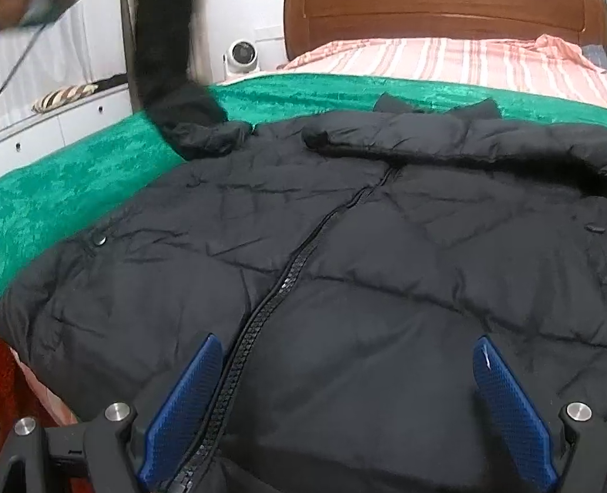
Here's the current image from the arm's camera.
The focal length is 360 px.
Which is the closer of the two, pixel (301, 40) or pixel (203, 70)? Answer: Pixel (301, 40) is nearer the lens.
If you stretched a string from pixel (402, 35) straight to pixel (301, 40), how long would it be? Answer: It's about 2.1 ft.
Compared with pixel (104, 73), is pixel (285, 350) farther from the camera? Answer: no
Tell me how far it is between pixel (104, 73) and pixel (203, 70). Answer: ~2.6 ft
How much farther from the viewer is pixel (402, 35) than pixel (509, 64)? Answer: Approximately 1.2 ft.
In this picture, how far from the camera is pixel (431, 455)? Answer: 0.3 ft from the camera.
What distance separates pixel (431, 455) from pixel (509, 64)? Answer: I get 5.3 ft.
